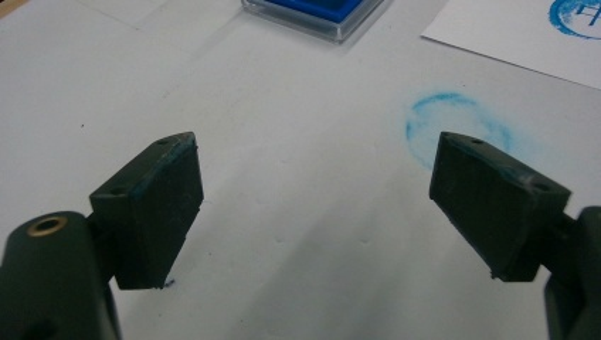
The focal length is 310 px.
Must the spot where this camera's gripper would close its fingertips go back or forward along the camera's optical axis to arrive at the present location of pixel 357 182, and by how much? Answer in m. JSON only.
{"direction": "forward", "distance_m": 0.035}

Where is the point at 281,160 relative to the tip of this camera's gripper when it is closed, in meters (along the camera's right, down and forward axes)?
(-0.014, 0.000, 0.048)

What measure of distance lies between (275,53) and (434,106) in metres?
0.103

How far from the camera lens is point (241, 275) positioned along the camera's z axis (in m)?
0.130

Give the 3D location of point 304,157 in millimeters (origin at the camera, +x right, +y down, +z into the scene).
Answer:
(2, -6, 154)

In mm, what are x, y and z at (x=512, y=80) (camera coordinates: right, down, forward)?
(109, -46, 157)

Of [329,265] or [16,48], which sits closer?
[329,265]

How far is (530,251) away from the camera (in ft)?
0.232

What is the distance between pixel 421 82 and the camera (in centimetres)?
16.6

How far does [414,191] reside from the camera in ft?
0.445

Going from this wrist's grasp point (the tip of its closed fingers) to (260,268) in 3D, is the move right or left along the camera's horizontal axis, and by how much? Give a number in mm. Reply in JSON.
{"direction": "left", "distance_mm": 22}

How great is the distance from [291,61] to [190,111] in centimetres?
6.8

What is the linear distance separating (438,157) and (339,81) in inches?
3.68

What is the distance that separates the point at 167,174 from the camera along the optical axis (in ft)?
0.261

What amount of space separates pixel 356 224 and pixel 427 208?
31mm

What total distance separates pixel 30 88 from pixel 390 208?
0.264m

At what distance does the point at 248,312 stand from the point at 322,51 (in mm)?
151

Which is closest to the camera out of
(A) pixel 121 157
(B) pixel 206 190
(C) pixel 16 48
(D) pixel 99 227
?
(D) pixel 99 227

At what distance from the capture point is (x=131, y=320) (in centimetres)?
12.8

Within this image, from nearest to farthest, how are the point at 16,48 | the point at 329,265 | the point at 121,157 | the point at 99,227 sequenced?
the point at 99,227
the point at 329,265
the point at 121,157
the point at 16,48

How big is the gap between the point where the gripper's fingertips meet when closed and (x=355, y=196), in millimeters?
41

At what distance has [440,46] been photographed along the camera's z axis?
0.582 ft

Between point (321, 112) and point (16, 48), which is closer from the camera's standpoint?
point (321, 112)

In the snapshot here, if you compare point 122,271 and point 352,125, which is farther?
point 352,125

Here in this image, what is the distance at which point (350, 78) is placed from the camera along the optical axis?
0.577ft

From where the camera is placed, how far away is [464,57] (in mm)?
170

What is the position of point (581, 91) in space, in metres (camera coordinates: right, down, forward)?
(0.135, -0.038, 0.147)
